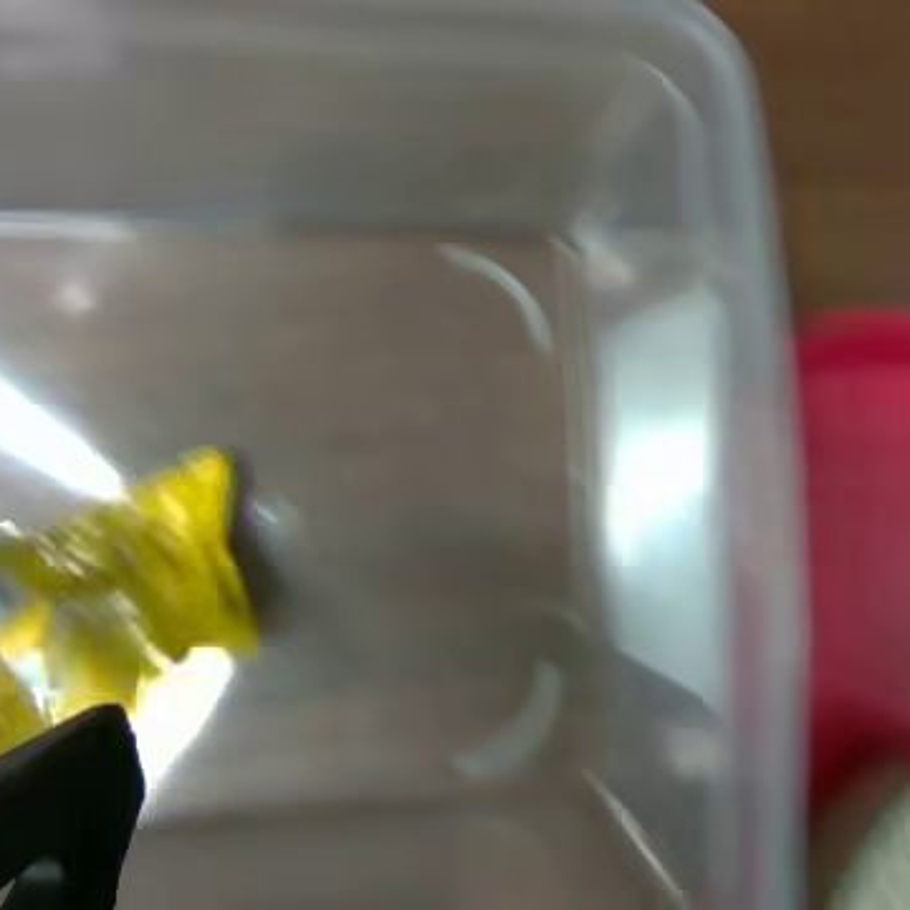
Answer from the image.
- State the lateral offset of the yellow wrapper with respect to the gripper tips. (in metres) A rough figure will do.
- 0.13 m left
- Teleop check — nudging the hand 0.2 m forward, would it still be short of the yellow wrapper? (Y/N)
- N
